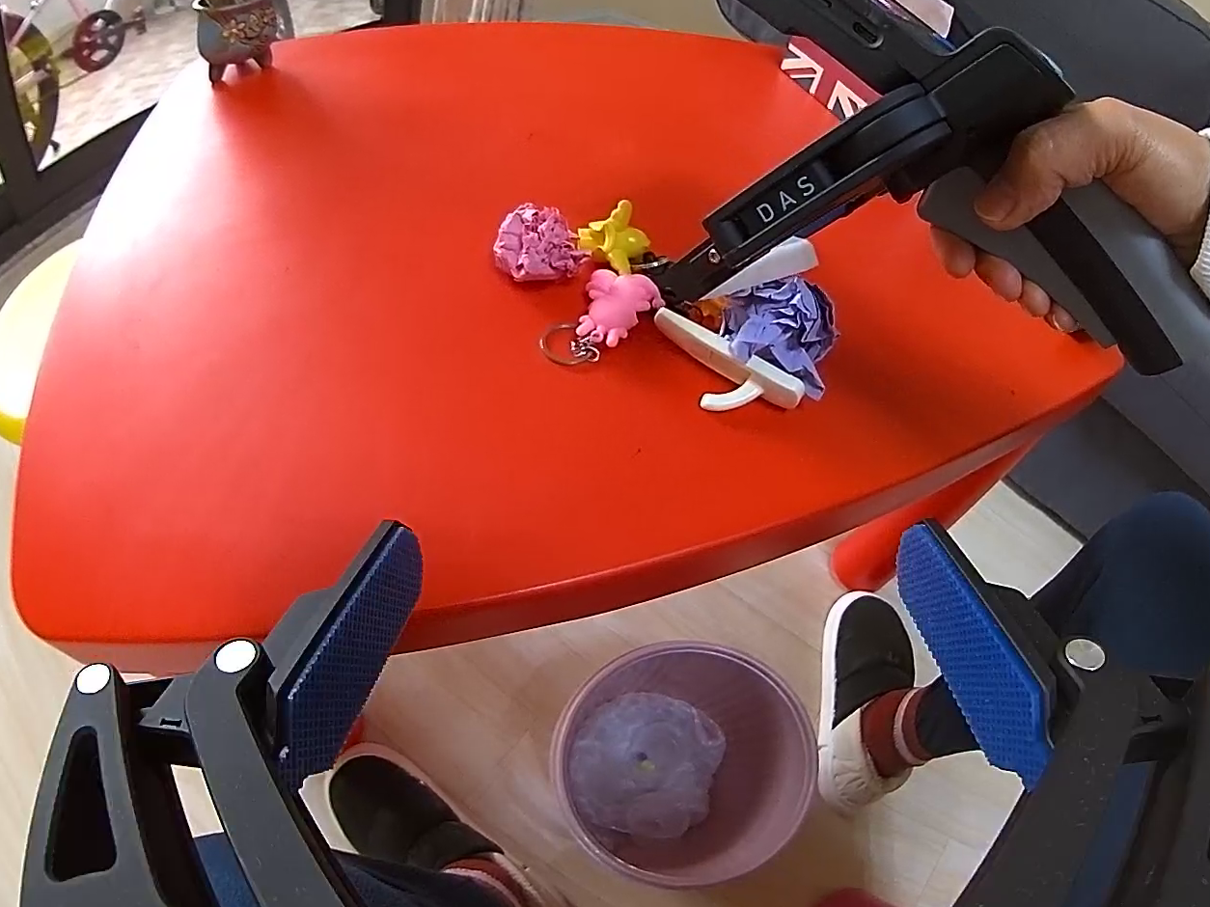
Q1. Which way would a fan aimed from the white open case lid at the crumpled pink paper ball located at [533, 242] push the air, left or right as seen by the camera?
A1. left

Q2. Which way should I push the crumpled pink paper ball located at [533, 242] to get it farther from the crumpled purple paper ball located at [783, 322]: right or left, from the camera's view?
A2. left

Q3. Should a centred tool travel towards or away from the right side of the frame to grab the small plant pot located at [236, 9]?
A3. away from

